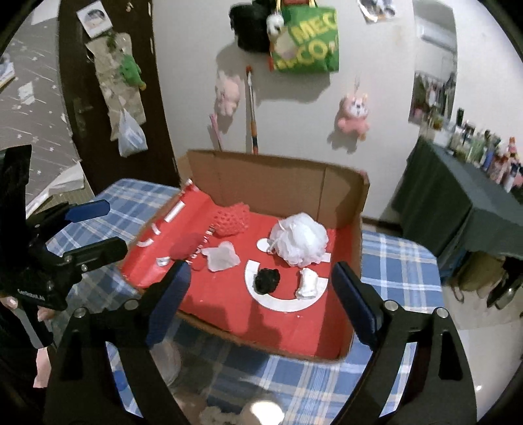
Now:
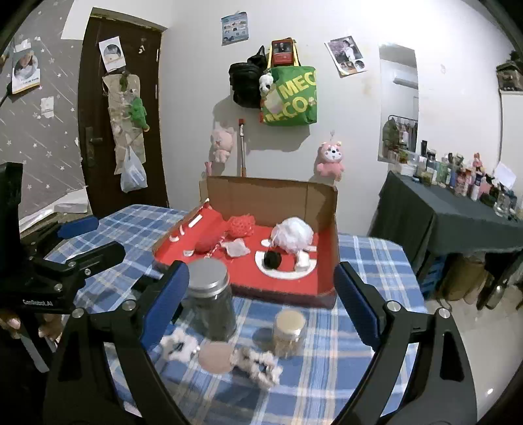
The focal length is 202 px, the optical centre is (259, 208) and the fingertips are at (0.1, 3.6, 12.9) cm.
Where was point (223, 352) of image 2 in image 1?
[193, 407]
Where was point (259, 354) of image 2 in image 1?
[230, 416]
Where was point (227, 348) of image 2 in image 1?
[198, 402]
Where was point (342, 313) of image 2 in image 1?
[344, 367]
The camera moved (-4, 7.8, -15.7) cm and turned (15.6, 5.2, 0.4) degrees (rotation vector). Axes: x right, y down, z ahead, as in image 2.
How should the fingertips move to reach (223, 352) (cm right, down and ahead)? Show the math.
In image 1: (193, 407)
Lens distortion: too large to triangulate
Estimated depth ≈ 22.6 cm
Right of the camera ≈ -5.1 cm
Down from the camera ≈ 20.2 cm
Offset = (right, down, depth) − fingertips = (-5.1, 20.2, 22.6) − (0.1, 3.6, 12.9) = (-5.2, 16.6, 9.7) cm
Between the fingers? no
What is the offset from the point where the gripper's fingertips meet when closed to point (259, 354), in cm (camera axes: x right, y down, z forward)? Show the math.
In image 1: (230, 416)
Lens distortion: too large to triangulate
Estimated depth ≈ 22.2 cm
Right of the camera ≈ -0.1 cm
Down from the camera ≈ 19.8 cm
Offset = (right, down, depth) − fingertips = (-0.1, 19.8, 22.2) − (0.1, 3.6, 12.9) = (-0.2, 16.2, 9.3) cm
Between the fingers? no
